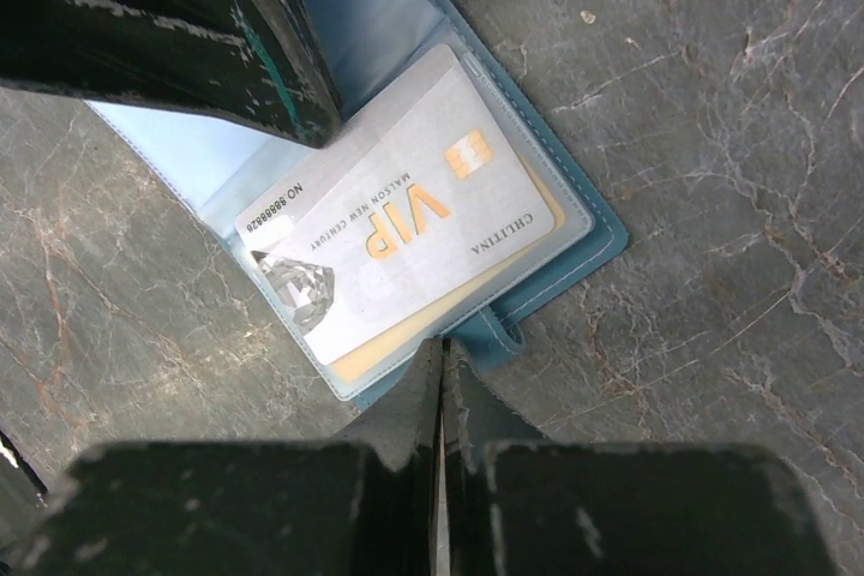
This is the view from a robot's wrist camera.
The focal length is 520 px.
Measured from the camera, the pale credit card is 138 millimetres away.
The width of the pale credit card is 51 millimetres.
